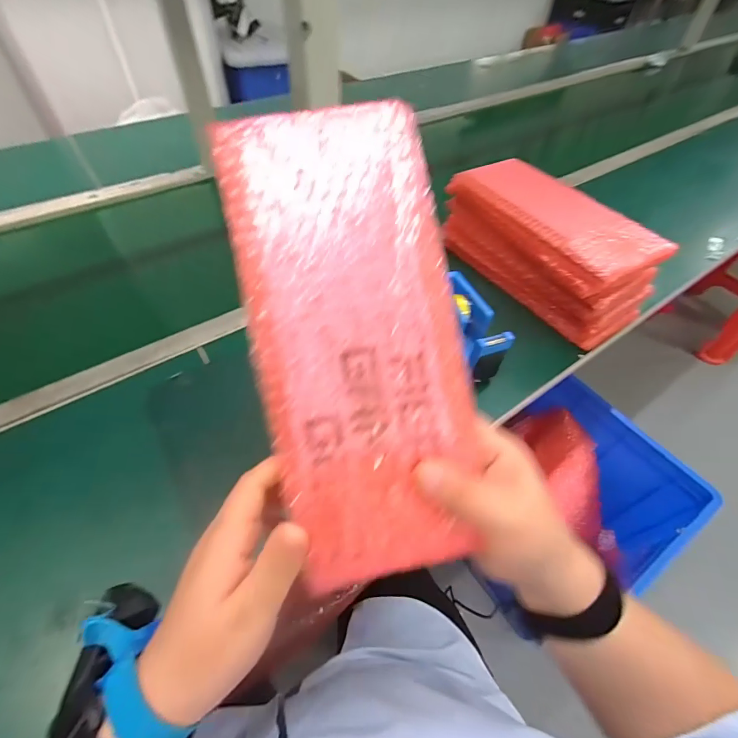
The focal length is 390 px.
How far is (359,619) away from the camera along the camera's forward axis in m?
0.545

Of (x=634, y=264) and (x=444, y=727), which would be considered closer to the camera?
(x=444, y=727)

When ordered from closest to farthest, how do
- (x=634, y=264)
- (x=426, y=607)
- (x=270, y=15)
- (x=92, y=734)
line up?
(x=92, y=734), (x=634, y=264), (x=426, y=607), (x=270, y=15)

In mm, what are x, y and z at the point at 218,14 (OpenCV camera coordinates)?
(-701, -1651, 1809)

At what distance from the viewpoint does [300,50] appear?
35.8 centimetres

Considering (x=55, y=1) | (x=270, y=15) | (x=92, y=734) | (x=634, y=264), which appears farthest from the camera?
(x=270, y=15)

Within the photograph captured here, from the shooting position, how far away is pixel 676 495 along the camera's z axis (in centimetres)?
83.3

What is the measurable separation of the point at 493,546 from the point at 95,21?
2.187 m

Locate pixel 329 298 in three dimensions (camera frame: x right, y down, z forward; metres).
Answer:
(-0.024, -0.042, 0.233)

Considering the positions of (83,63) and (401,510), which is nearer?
(401,510)

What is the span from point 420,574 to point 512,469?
0.436 meters

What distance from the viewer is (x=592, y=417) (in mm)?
958

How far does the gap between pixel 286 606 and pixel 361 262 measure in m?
0.452

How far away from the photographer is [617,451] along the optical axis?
930mm

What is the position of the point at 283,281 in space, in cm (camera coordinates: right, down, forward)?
(-5.0, -5.2, 23.0)

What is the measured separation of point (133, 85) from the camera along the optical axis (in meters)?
1.656

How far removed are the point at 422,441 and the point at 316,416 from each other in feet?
0.215

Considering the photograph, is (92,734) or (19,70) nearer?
(92,734)

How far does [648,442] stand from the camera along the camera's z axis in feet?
2.782

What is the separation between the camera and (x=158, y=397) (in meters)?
0.461

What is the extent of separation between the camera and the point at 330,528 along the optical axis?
0.227 m

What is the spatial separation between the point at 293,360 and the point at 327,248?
0.070 metres

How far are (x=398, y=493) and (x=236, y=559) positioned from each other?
9.5cm
